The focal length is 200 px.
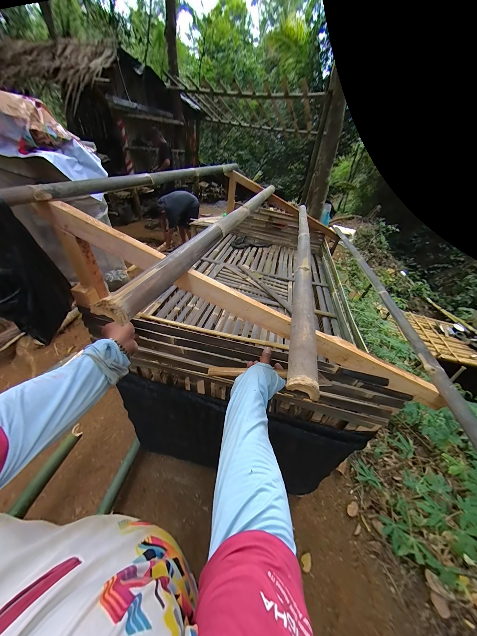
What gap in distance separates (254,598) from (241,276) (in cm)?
113.4

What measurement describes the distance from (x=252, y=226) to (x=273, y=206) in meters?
0.242

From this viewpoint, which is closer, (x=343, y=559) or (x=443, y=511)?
(x=343, y=559)

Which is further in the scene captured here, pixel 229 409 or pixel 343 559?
pixel 343 559

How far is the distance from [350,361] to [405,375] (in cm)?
13.1

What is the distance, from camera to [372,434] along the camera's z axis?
60.8 centimetres

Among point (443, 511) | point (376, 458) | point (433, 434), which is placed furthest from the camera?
point (433, 434)

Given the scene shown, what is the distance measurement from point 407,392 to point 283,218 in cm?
162.7

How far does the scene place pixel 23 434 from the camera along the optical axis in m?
0.276

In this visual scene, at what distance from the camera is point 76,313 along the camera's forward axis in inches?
79.88

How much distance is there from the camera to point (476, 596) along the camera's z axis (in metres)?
0.949

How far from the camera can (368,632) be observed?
2.649 feet

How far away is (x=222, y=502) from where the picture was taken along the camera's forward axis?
266 mm

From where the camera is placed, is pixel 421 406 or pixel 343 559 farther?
pixel 421 406

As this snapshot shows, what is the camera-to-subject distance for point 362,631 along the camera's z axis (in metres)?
0.806

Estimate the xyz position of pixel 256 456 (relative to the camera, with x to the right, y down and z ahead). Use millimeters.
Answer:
(26, 207, 301)

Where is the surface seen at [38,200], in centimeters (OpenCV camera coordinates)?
(-44.1, -25.9, 44.3)

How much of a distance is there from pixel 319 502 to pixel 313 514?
0.239 ft

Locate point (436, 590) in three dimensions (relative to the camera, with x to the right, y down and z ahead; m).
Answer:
(0.916, 1.256, 0.930)

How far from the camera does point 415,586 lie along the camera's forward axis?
3.096ft

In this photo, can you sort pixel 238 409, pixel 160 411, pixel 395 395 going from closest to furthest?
pixel 238 409
pixel 395 395
pixel 160 411

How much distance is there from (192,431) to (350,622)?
3.237 feet

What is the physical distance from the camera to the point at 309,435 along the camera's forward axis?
64.7cm
